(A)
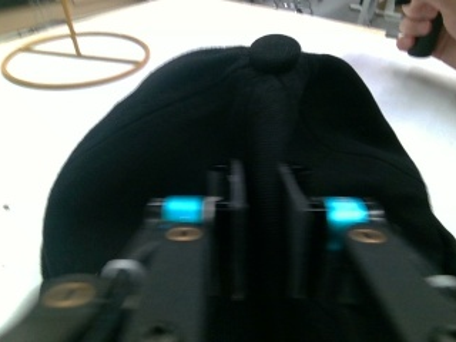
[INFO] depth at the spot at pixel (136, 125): 11.7 centimeters
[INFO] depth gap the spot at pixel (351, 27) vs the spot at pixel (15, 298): 33.7 centimeters
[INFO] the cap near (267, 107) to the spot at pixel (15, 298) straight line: 14.6 centimeters
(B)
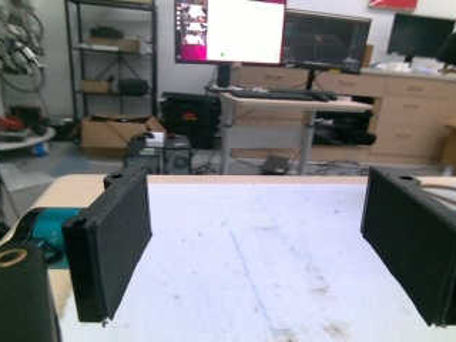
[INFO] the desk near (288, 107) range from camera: 149.6 centimeters
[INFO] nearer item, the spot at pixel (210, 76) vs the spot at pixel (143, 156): the spot at pixel (143, 156)
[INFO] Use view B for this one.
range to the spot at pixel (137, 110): 301.1 centimeters
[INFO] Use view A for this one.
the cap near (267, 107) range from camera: 12.2 centimeters
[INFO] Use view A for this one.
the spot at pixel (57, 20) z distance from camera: 242.7 centimeters
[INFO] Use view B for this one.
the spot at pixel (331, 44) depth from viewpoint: 186.8 centimeters
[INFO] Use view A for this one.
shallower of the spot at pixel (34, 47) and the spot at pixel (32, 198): the spot at pixel (32, 198)
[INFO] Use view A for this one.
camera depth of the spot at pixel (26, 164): 21.5 centimeters
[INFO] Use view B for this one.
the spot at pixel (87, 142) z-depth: 236.3 centimeters
